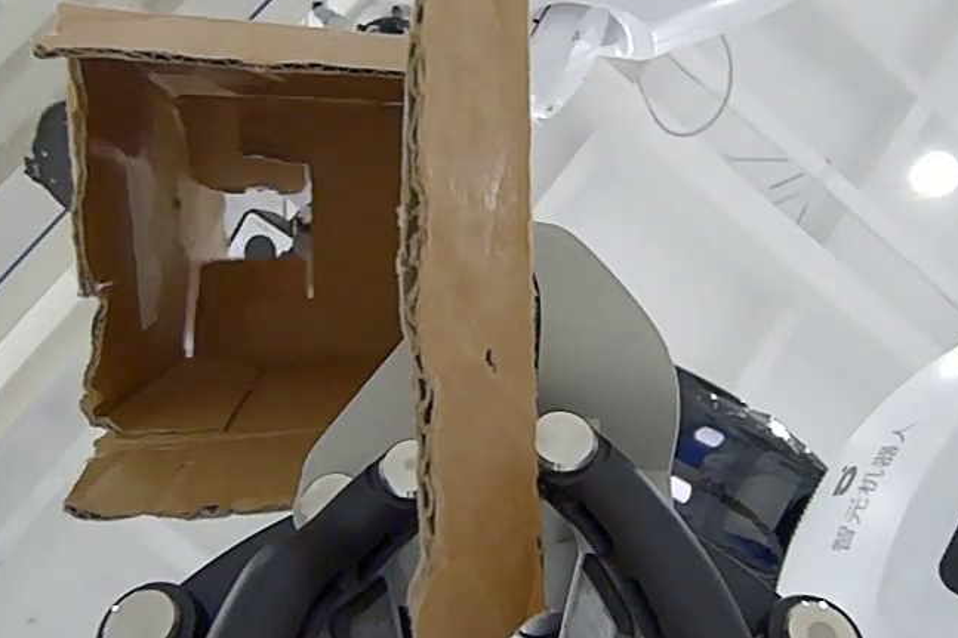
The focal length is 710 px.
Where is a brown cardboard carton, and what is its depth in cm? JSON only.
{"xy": [468, 74], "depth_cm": 8.3}
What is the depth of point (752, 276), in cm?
411.9
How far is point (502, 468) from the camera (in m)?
0.08
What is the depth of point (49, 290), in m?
3.14
